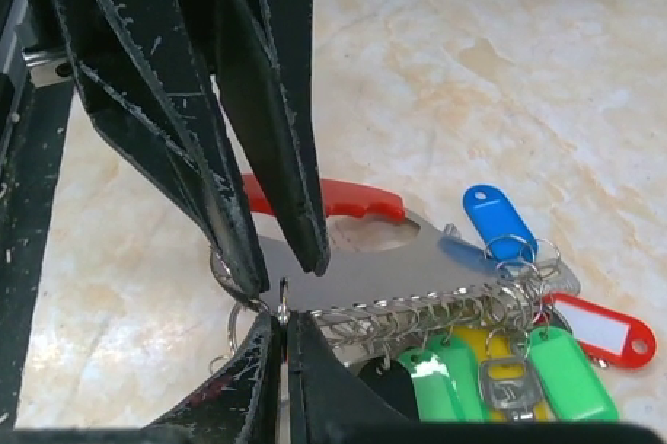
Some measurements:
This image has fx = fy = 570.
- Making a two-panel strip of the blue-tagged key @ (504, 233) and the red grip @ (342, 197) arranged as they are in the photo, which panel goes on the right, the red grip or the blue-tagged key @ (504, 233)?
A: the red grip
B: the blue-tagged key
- B
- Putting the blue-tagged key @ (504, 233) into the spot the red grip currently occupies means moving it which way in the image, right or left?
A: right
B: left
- B
